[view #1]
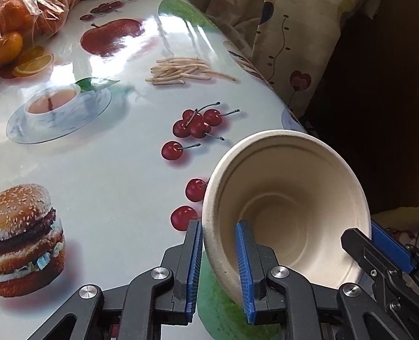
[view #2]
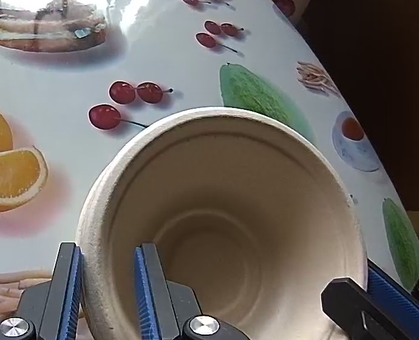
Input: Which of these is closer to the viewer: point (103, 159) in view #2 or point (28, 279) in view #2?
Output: Point (28, 279) in view #2
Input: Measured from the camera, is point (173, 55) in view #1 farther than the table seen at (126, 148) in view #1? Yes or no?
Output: Yes
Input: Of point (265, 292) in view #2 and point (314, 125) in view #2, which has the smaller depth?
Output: Point (265, 292) in view #2
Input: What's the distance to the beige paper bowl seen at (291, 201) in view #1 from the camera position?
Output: Approx. 0.179 meters
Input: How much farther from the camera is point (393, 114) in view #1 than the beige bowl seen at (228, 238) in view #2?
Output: 0.394 meters
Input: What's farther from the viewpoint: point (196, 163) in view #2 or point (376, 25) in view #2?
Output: Point (376, 25) in view #2
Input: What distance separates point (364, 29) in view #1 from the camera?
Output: Approx. 0.550 meters
